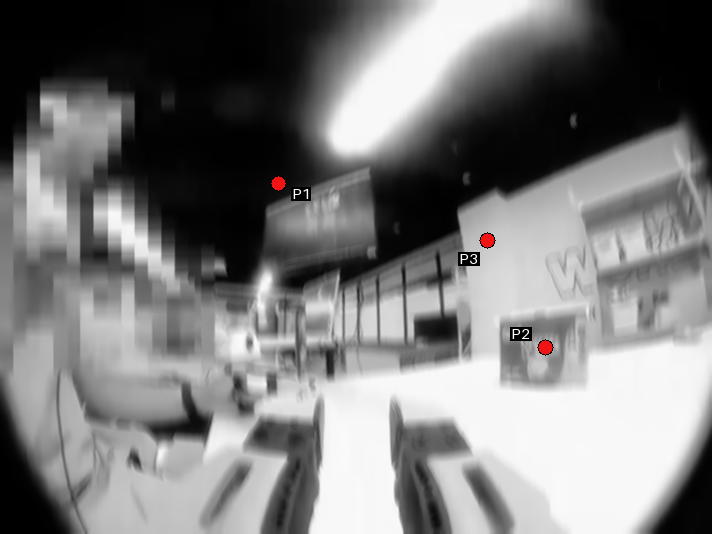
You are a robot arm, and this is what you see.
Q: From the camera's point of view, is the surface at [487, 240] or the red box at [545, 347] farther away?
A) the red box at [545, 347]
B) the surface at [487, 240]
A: B
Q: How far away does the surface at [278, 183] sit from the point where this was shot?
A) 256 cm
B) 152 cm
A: A
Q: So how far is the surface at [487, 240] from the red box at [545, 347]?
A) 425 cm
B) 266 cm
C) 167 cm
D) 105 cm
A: B
